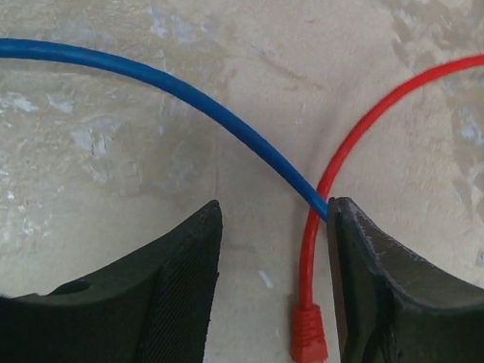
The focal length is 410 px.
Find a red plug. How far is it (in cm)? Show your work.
Location: (306, 330)
Edges: (292, 333), (324, 333)
Size in pixels = 324 − 292 = 32 px
Actual size ≈ 1.3 cm
Distance = focal length × actual size / size in pixels = 410 × 1.3 / 32 = 16.7 cm
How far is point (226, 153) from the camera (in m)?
0.172
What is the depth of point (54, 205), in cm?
14.4
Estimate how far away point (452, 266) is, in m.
0.213
